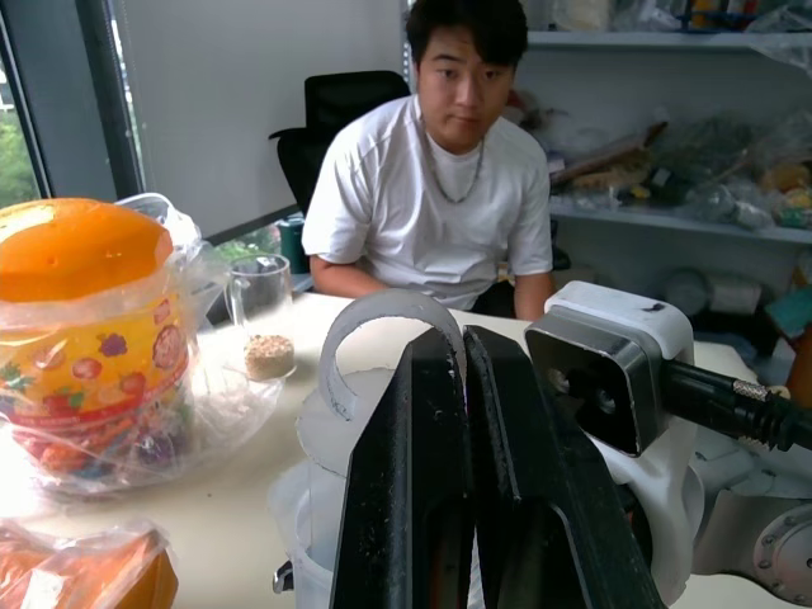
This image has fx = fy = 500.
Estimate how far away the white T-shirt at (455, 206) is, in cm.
96.4
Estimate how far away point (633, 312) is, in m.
0.142
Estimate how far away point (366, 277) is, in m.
0.962
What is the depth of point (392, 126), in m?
0.886
